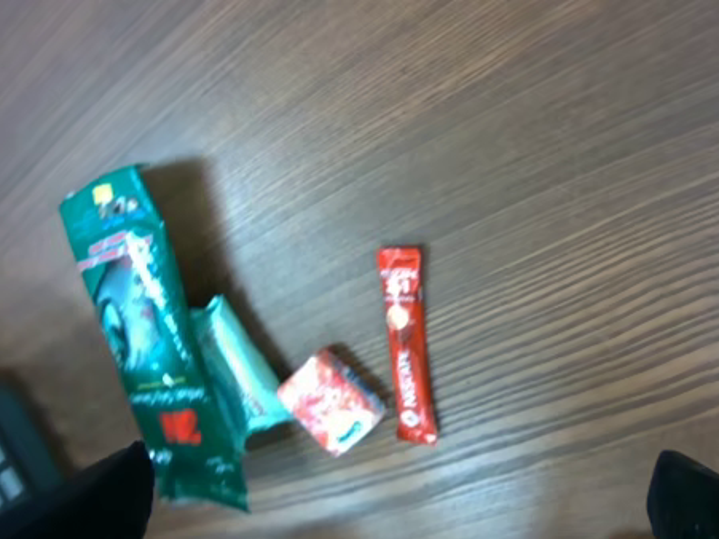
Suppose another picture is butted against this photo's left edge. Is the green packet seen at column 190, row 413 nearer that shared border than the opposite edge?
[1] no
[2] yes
[2] yes
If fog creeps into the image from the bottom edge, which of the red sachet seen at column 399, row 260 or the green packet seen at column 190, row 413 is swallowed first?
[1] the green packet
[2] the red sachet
[1] the green packet
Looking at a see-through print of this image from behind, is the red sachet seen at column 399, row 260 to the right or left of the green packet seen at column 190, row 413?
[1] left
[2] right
[1] left
